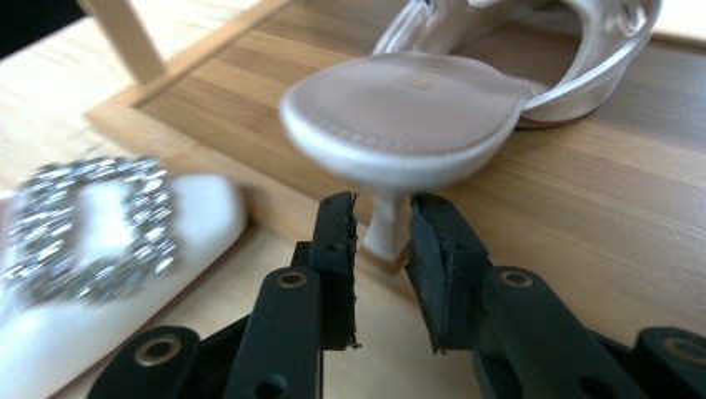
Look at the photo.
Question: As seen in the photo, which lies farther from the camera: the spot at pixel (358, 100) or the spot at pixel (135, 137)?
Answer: the spot at pixel (135, 137)

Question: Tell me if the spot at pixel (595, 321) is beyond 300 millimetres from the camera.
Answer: no

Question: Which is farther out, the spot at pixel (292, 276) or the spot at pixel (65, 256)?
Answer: the spot at pixel (65, 256)

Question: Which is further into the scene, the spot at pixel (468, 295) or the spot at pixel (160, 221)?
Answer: the spot at pixel (160, 221)

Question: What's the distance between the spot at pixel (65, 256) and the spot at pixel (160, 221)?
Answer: 27 millimetres

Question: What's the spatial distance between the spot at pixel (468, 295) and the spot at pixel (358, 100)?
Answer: 49 millimetres

